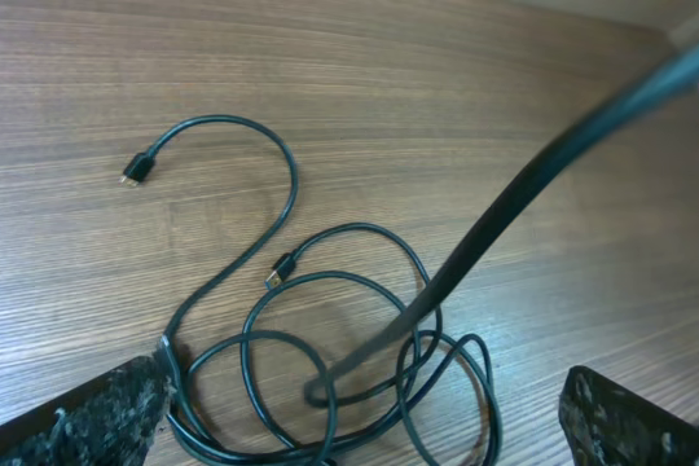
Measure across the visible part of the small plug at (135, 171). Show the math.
True span ≈ 2.7 cm
Edges: (126, 185), (147, 157)
Span in the image = sqrt((147 - 126)^2 + (185 - 157)^2) = 35 px
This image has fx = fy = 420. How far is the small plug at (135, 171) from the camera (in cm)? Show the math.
Distance from the camera = focal length * true span / span in the image = 420 * 2.7 / 35 = 32.4 cm
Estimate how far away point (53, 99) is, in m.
0.316
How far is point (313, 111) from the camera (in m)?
0.411
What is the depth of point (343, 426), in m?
0.319
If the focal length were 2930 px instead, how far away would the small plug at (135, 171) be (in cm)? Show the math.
Distance from the camera = focal length * true span / span in the image = 2930 * 2.7 / 35 = 226.0 cm
